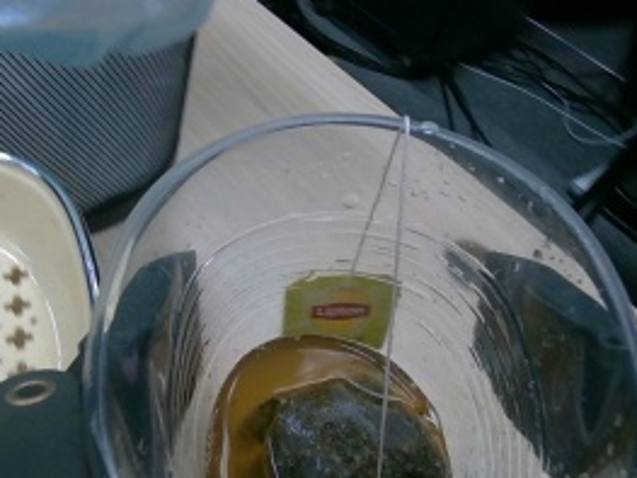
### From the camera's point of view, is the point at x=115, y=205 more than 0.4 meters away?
No

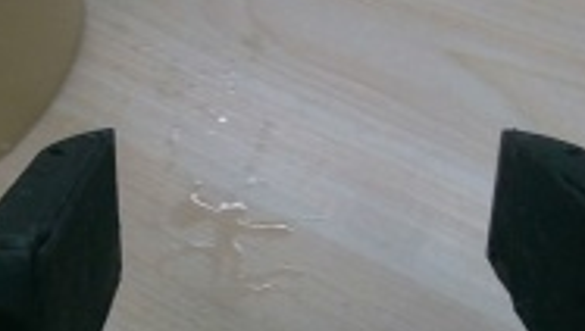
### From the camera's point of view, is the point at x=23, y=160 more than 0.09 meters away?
Yes

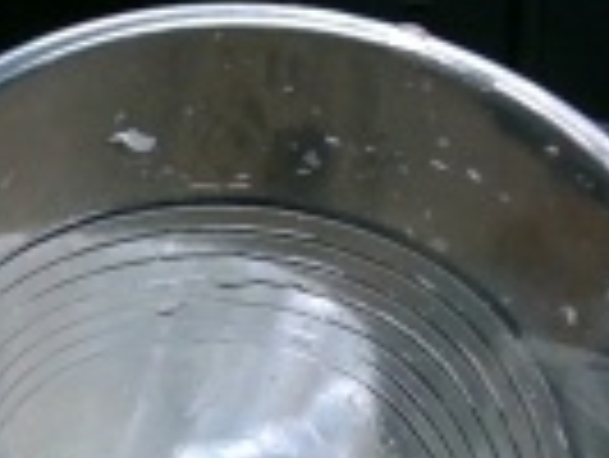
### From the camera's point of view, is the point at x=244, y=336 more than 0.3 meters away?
No

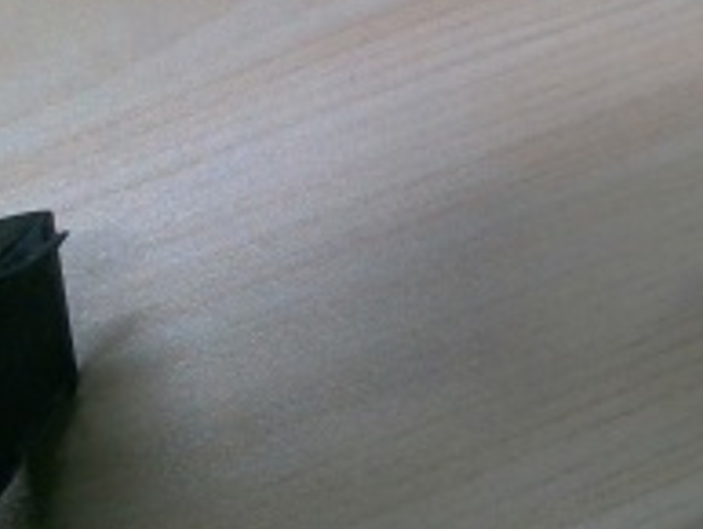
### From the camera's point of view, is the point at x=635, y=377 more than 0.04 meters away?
Yes

